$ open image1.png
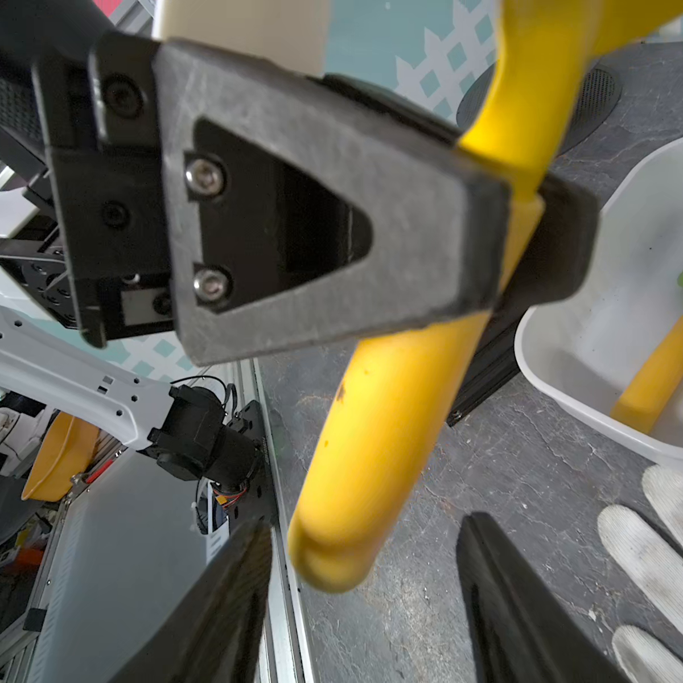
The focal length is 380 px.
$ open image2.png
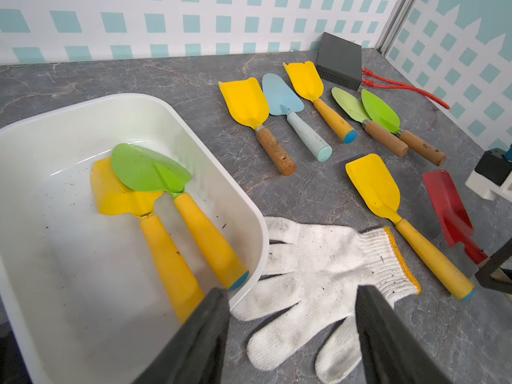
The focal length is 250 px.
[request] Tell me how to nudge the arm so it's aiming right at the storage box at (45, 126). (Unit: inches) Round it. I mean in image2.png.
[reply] It needs 9 inches left and 0 inches up.
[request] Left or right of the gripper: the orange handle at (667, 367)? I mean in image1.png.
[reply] Going by the photo, right.
